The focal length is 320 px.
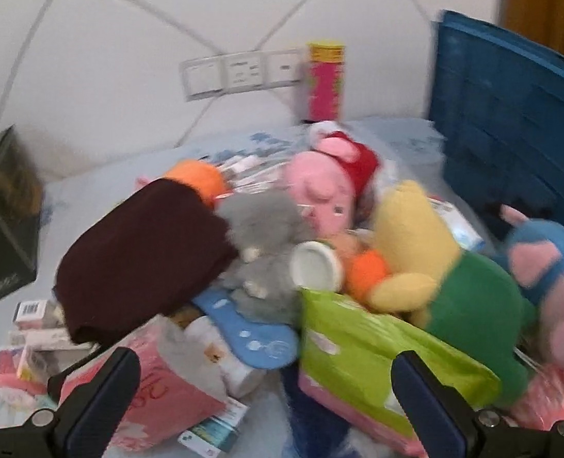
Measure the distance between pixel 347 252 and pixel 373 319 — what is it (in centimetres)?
7.2

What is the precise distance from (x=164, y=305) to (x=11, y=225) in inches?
11.90

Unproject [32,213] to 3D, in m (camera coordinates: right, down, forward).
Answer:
(-0.430, -0.039, 0.427)

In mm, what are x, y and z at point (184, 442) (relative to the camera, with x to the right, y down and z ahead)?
(-78, 173, 206)

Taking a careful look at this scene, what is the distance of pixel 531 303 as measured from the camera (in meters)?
0.227

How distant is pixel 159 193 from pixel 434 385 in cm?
33.7

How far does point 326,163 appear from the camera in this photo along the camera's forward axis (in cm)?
35.1

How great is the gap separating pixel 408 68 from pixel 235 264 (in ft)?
2.305

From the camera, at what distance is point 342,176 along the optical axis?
1.195 ft

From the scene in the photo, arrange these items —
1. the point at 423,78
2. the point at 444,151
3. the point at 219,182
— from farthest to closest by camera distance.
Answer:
the point at 423,78 → the point at 444,151 → the point at 219,182

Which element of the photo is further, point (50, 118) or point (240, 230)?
point (50, 118)

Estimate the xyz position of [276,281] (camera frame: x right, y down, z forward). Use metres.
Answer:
(-0.004, 0.045, 0.268)

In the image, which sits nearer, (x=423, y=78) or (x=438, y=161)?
(x=438, y=161)

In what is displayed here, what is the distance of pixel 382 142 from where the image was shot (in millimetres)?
633

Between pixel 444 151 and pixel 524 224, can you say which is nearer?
pixel 524 224

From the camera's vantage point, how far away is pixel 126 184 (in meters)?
0.541

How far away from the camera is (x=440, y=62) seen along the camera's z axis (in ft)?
1.296

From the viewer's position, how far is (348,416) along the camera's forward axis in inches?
8.53

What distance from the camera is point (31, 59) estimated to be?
1.345 feet

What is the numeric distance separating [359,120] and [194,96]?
15.00 inches

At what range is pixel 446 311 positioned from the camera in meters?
0.205

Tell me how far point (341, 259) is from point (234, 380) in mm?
138

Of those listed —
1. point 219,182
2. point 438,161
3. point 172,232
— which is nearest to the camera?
point 172,232
